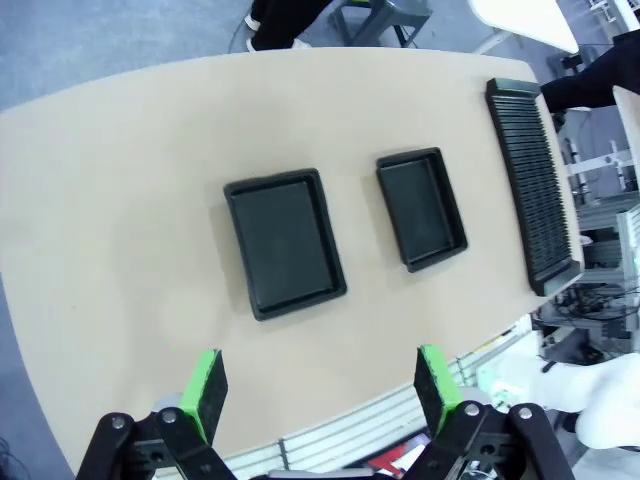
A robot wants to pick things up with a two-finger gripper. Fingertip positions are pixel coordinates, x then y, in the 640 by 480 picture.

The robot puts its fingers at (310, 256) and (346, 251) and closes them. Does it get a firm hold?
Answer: Yes

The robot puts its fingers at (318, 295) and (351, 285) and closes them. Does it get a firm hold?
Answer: No

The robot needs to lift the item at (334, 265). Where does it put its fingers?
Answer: [[309, 236], [335, 227]]

